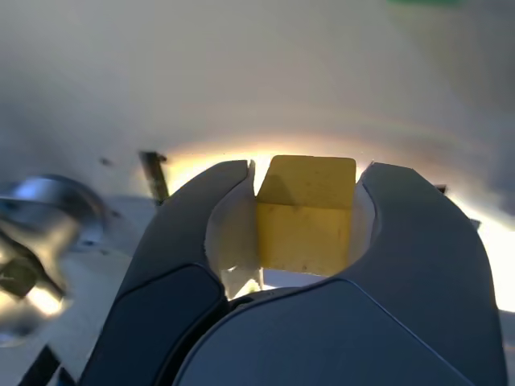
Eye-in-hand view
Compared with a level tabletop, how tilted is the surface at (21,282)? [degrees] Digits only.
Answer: 71
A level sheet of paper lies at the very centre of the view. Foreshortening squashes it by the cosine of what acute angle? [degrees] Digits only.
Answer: 34
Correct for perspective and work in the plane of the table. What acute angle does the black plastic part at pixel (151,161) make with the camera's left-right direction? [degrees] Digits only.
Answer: 85
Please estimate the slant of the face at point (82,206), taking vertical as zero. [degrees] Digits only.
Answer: 50
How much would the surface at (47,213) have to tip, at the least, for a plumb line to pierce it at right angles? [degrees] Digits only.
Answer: 86
